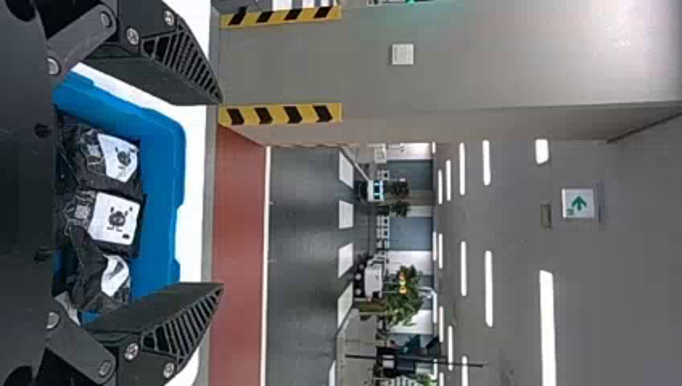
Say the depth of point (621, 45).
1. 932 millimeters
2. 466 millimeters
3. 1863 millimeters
3. 1863 millimeters
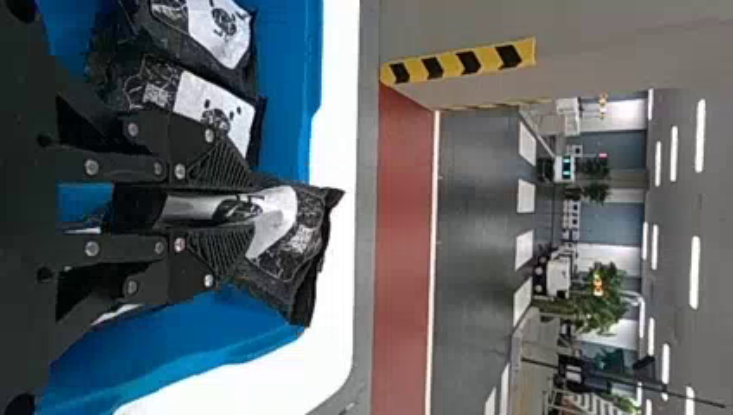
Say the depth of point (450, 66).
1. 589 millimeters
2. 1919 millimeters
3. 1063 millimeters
2. 1919 millimeters
